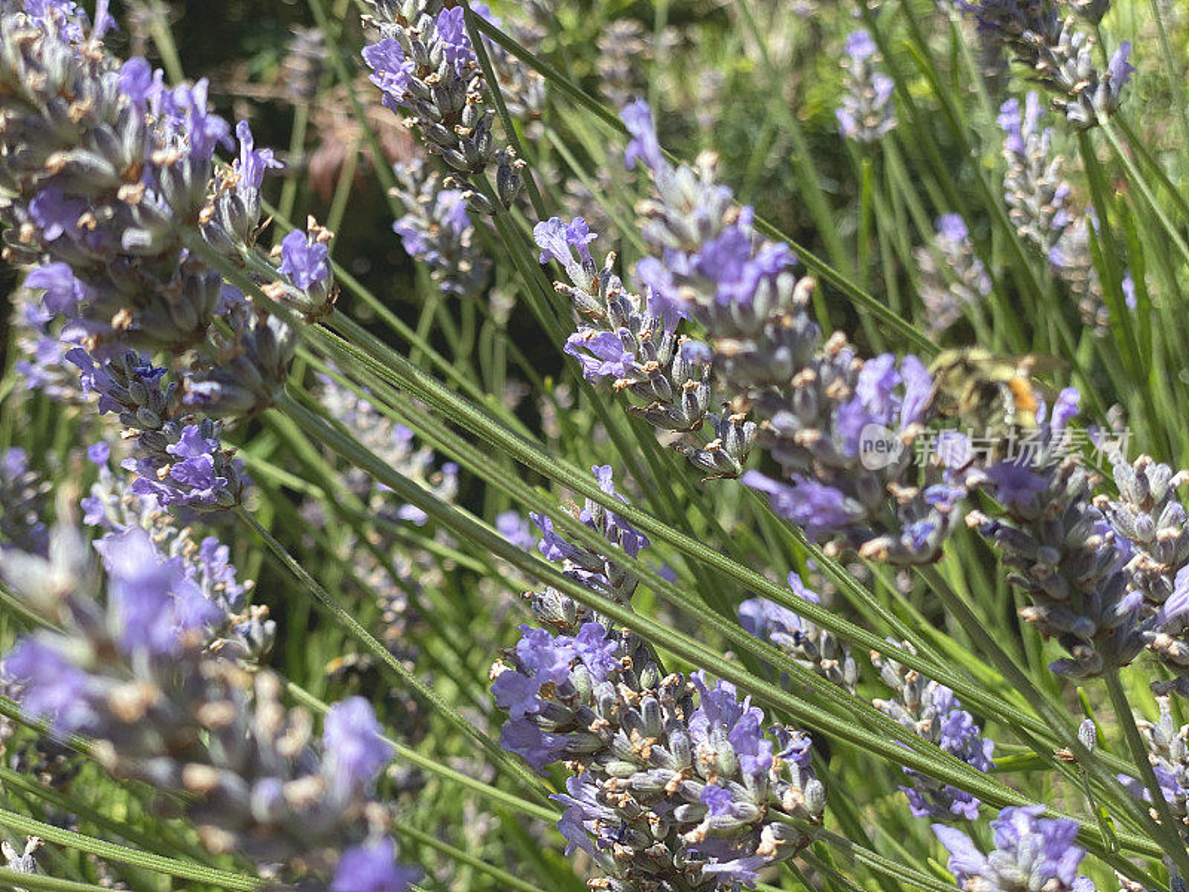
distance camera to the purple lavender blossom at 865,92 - 55 cm.
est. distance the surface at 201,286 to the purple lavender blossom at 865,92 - 31 cm.
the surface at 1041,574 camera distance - 30 cm.
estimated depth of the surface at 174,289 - 30 cm.
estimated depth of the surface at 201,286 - 30 cm.
